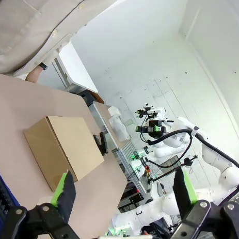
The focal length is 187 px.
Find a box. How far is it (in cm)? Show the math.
Position in the image: (63, 151)
Edges: (48, 116), (79, 179)
Size in the image = √((79 − 48)² + (179 − 116)²) = 70 px
True size ≈ 18.0 cm
Distance = focal length × true size ÷ size in the image = 187 × 18.0 ÷ 70 = 48.1 cm
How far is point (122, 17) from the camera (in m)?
2.028
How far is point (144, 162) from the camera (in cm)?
202.8
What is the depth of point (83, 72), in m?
1.518
